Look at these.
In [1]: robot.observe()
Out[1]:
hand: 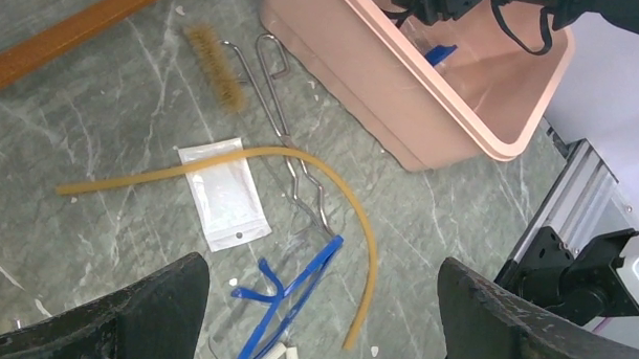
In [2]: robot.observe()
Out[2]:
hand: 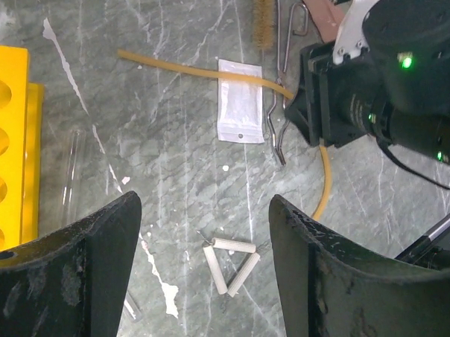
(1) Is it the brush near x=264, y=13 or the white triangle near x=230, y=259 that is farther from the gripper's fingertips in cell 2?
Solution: brush
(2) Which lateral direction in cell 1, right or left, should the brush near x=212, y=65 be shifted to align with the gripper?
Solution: right
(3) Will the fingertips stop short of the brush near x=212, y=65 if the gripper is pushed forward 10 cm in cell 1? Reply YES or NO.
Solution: YES
